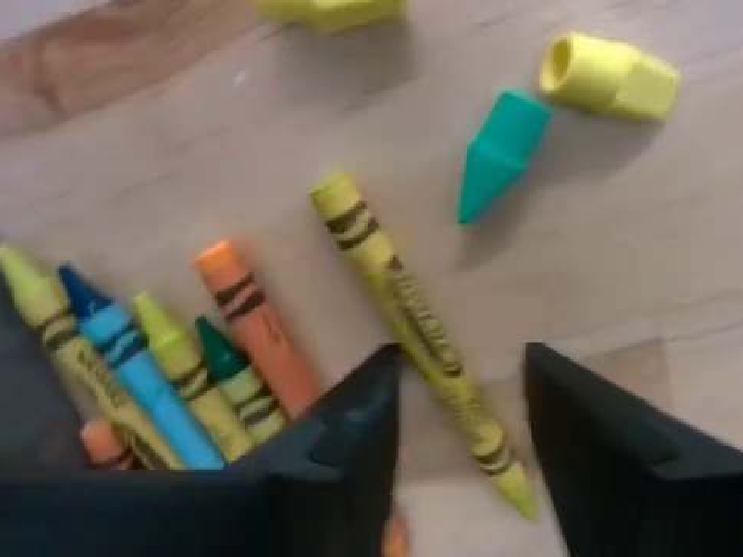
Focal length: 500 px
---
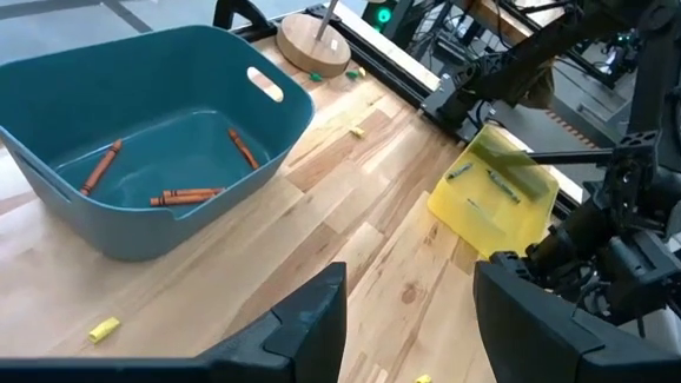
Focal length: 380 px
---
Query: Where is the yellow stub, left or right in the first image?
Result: Right
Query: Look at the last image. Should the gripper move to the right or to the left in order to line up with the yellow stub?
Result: Left
